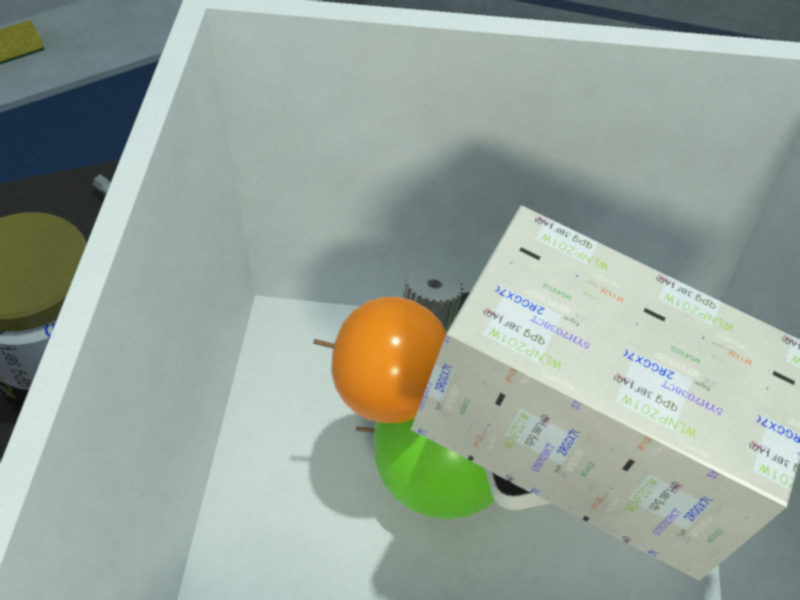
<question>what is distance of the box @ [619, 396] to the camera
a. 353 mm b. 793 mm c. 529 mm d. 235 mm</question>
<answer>a.</answer>
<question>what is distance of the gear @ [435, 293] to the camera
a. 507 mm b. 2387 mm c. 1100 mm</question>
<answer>a.</answer>
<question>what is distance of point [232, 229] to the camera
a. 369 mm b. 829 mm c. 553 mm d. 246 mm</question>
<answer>c.</answer>
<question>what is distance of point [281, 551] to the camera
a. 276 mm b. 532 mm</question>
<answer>b.</answer>
